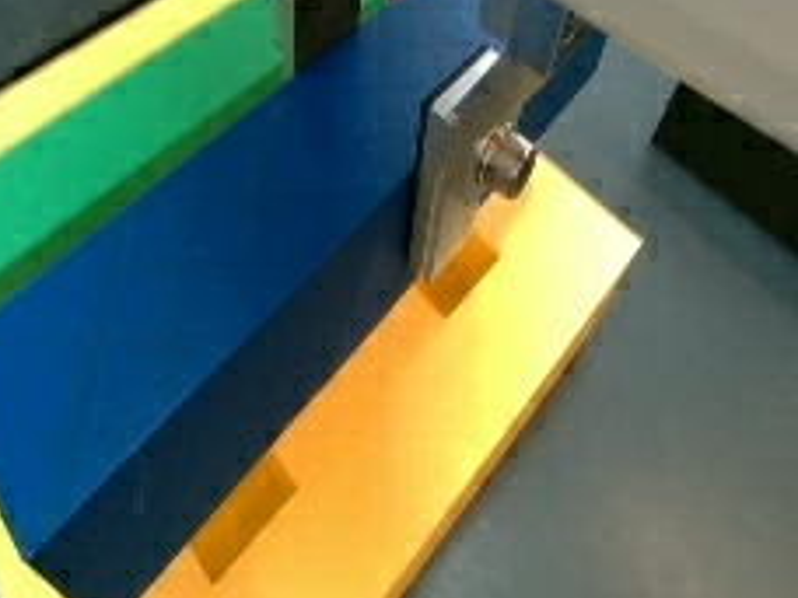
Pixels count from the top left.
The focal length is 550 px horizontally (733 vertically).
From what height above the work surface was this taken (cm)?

21

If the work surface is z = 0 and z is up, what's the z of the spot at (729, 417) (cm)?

0

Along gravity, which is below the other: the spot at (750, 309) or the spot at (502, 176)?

spot at (750, 309)

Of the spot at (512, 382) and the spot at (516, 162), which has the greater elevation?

spot at (516, 162)

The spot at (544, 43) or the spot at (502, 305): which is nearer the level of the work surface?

spot at (502, 305)

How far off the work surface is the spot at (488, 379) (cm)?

5

